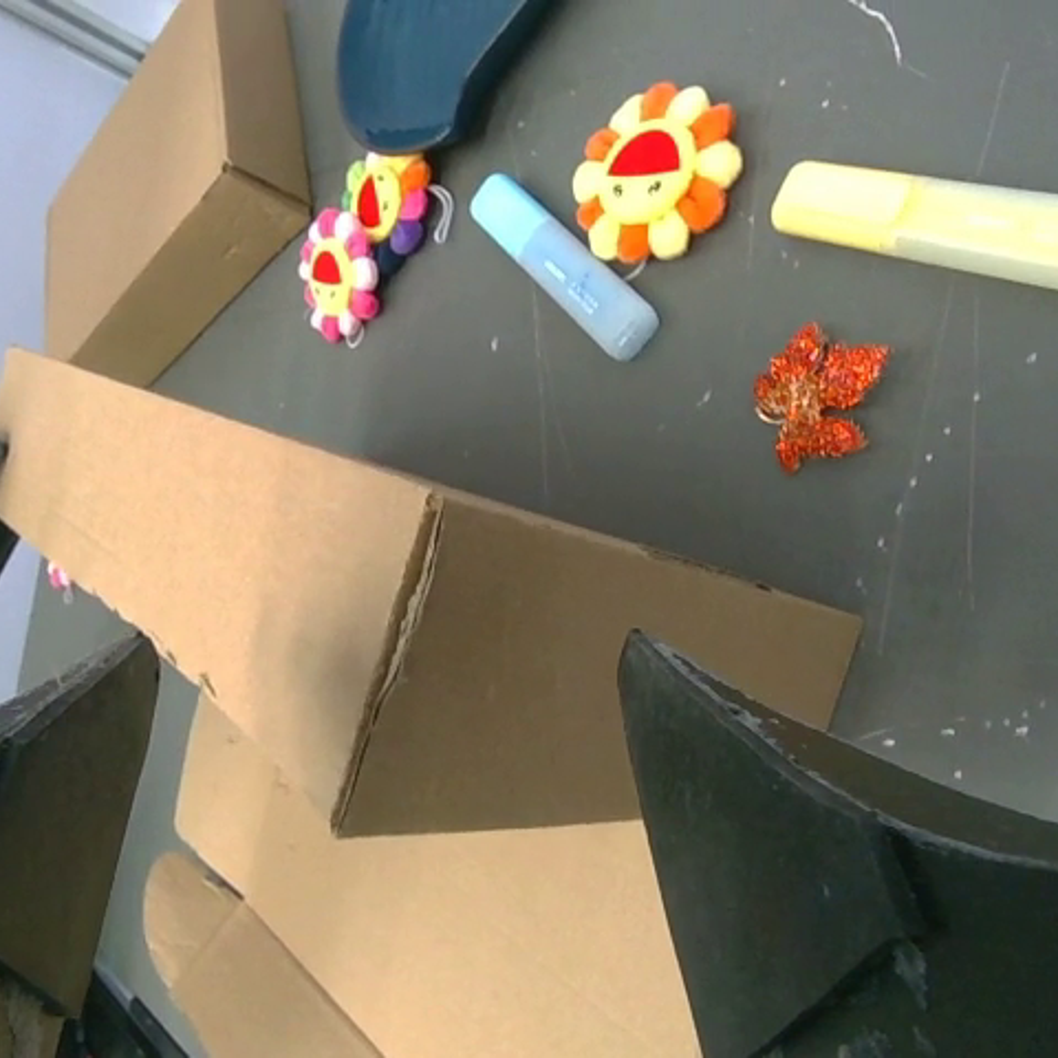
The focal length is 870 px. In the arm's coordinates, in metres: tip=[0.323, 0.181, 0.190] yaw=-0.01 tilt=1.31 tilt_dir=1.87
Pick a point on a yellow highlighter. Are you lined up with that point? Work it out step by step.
Yellow highlighter: at (1006, 232)
Spot straight below the gripper: (388, 653)
Error right in the image: about 0.077 m
Error up in the image: about 0.126 m
Image right, in the arm's axes = (cos(yaw), sin(yaw)) = (cos(-0.01), sin(-0.01)) = (1.000, -0.010)
Image up, in the arm's axes = (-sin(yaw), cos(yaw)) = (0.010, 1.000)
Move = error right * image right + error up * image up = 0.077 * (1.000, -0.010) + 0.126 * (0.010, 1.000) = (0.078, 0.125) m
New position = tip + move = (0.323, 0.181) + (0.078, 0.125) = (0.401, 0.306) m
Length of the move = sqrt(0.078^2 + 0.125^2) = 0.147 m
Lined up (within 0.02 m)? 0.147 >= 0.02, so no
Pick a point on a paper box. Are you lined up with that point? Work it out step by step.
Paper box: at (505, 942)
Spot straight below the gripper: (388, 653)
Error right in the image: about -0.130 m (measured in the arm's xy plane; from this camera angle, the point appears right of the landing spot)
Error up in the image: about -0.077 m
Image right, in the arm's axes = (cos(yaw), sin(yaw)) = (cos(-0.01), sin(-0.01)) = (1.000, -0.010)
Image up, in the arm's axes = (-sin(yaw), cos(yaw)) = (0.010, 1.000)
Move = error right * image right + error up * image up = -0.130 * (1.000, -0.010) + (-0.077) * (0.010, 1.000) = (-0.131, -0.076) m
New position = tip + move = (0.323, 0.181) + (-0.131, -0.076) = (0.192, 0.105) m
Length of the move = sqrt((-0.131)^2 + (-0.076)^2) = 0.151 m
Lined up (within 0.02 m)? 0.151 >= 0.02, so no
